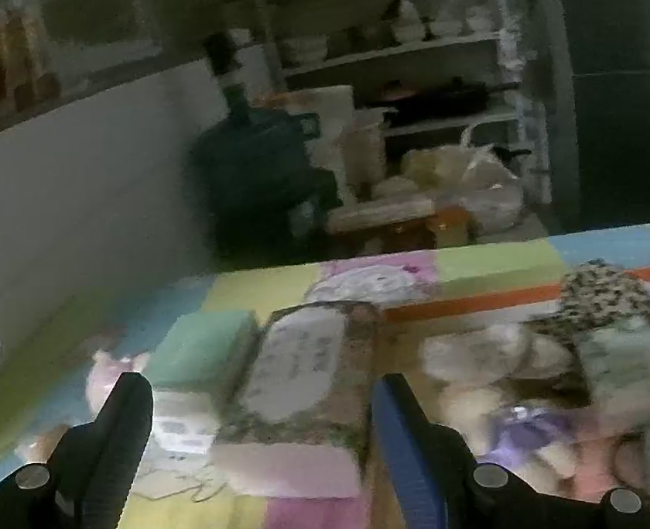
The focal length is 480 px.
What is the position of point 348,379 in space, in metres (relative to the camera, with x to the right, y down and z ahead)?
(0.015, 0.068, 0.277)

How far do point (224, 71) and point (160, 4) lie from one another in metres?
0.45

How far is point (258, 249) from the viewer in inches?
44.64

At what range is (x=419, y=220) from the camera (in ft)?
3.48

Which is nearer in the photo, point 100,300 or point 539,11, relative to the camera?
point 100,300

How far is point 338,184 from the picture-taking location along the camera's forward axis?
4.683 feet

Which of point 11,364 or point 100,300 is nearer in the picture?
point 11,364

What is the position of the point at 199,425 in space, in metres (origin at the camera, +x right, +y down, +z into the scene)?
(-0.081, 0.106, 0.293)

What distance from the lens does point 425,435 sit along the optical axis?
93mm

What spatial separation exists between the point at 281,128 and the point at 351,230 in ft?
0.93

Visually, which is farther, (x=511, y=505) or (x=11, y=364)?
(x=11, y=364)

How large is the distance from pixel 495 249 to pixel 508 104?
171.7 cm

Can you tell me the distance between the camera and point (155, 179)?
35.86 inches

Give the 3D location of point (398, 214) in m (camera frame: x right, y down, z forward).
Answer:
(0.168, -0.111, 1.071)

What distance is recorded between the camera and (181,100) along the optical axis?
1.06 meters

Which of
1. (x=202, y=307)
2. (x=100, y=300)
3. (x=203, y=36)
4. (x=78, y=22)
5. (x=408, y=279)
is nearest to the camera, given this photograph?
(x=408, y=279)

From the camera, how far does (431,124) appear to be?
1.93m

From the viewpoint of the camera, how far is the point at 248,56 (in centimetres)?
164.7

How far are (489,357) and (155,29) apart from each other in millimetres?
1272

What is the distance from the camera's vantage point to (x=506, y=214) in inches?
42.75

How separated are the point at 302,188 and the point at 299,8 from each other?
4.242 ft

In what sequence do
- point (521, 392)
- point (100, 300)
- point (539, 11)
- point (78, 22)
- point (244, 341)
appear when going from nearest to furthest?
1. point (521, 392)
2. point (244, 341)
3. point (100, 300)
4. point (78, 22)
5. point (539, 11)

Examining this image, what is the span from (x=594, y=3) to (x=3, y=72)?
188.4cm
